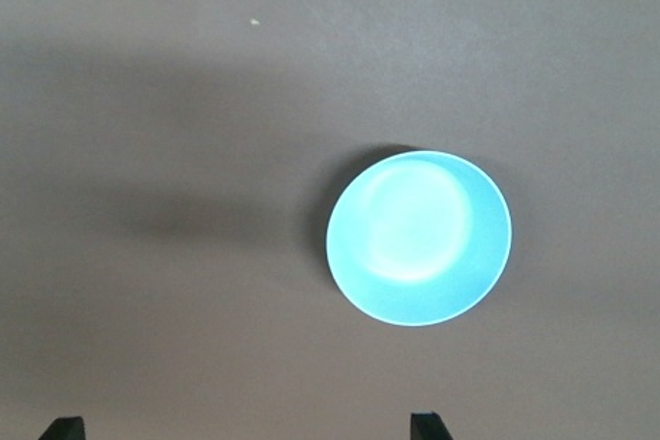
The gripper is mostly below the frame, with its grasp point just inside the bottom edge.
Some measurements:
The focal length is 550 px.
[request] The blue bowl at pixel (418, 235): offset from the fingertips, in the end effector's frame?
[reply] 10.7 centimetres to the right, 2.5 centimetres up and 22.9 centimetres forward
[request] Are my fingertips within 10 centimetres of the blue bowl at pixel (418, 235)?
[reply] No
